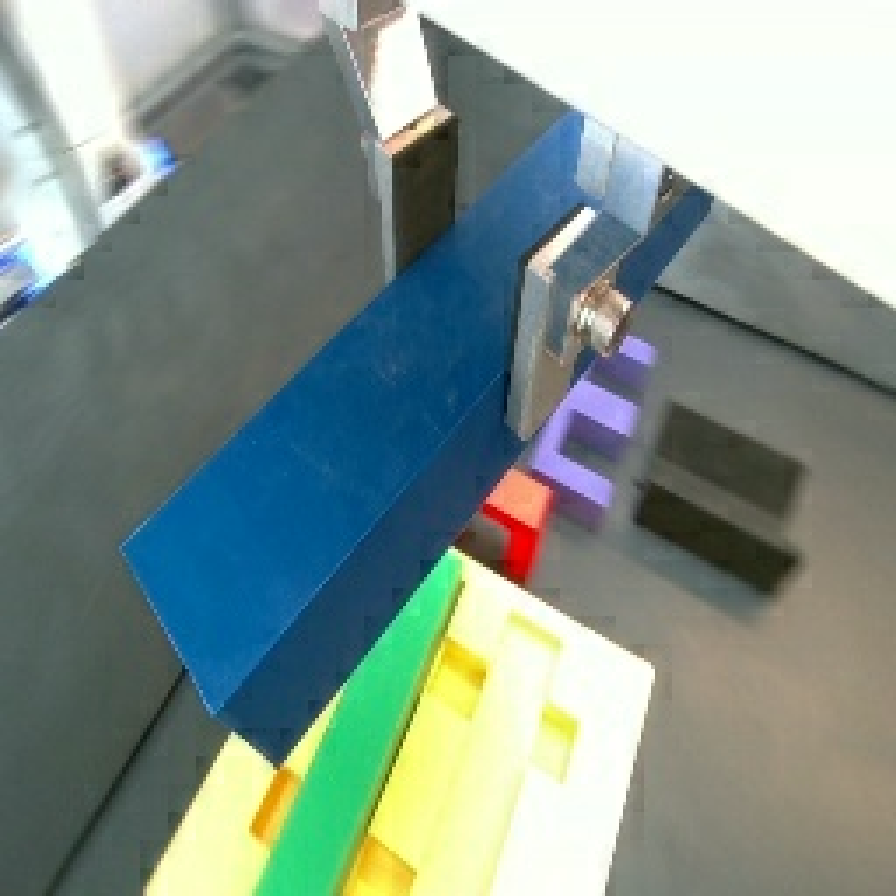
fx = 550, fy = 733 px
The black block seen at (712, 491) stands 4.8 centimetres high.
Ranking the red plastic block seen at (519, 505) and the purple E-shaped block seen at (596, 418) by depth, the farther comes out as the purple E-shaped block.
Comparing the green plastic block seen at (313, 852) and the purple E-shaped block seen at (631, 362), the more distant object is the purple E-shaped block.
